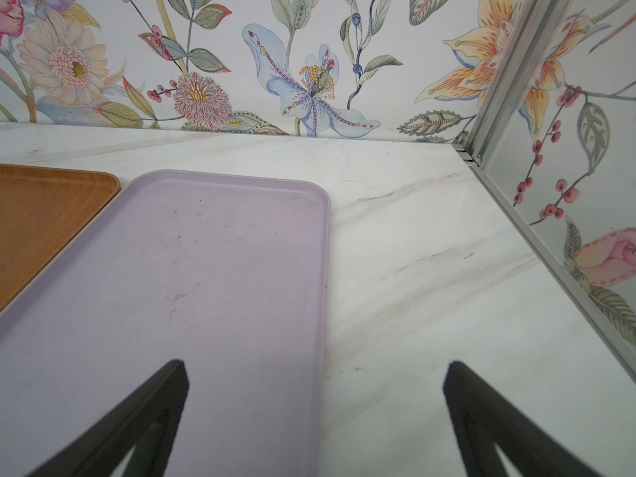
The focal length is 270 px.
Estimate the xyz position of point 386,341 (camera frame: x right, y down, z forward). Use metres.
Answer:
(0.050, 0.070, 0.199)

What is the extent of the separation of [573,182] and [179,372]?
1.432 feet

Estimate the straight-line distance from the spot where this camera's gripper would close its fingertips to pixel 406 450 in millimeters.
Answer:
100

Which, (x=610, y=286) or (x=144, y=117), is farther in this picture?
(x=144, y=117)

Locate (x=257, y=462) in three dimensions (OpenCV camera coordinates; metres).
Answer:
(-0.032, 0.109, 0.143)

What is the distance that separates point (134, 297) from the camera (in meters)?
0.21

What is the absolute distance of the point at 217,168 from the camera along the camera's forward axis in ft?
1.14

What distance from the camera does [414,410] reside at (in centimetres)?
17.0

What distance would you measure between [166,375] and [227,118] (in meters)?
0.43

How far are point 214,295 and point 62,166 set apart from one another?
0.29 m

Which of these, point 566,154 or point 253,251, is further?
point 566,154

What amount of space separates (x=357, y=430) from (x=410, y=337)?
73mm

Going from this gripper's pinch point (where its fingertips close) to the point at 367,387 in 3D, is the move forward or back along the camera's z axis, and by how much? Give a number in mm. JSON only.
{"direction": "forward", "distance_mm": 79}

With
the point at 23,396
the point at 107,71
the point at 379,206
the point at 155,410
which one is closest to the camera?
the point at 155,410

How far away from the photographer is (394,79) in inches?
16.07

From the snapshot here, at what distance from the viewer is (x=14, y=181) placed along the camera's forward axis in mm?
294

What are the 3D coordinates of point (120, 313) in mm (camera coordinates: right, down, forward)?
(-144, 51, 195)

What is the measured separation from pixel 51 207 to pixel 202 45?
0.896 ft

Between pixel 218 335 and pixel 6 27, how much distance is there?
519 mm

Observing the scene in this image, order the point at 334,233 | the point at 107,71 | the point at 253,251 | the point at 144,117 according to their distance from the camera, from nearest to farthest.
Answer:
the point at 253,251 < the point at 334,233 < the point at 107,71 < the point at 144,117

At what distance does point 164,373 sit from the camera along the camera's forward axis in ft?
0.28

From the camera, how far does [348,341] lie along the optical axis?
0.20 meters

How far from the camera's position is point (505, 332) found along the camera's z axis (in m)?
0.21

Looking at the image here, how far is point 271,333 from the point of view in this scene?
193 millimetres

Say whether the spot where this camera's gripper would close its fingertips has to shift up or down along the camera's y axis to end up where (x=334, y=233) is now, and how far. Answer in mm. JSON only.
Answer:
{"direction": "up", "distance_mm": 53}

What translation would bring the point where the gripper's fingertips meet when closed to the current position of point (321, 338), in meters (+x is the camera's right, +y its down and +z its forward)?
(0.003, 0.017, 0.089)
